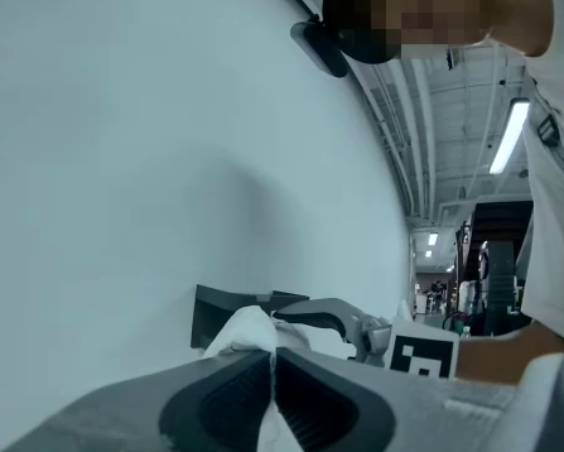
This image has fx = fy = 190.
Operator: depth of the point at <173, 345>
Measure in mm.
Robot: The point at <173, 345> sits about 207 mm away.
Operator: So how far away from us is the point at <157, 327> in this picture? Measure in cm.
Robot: It's roughly 19.5 cm from the lens.
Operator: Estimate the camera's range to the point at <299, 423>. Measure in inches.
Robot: Approximately 2.6 in.
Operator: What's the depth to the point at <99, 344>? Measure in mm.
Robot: Looks like 134 mm.
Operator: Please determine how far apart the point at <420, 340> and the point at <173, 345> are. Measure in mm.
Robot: My estimate is 298 mm.
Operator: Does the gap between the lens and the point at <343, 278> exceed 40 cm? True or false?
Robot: true
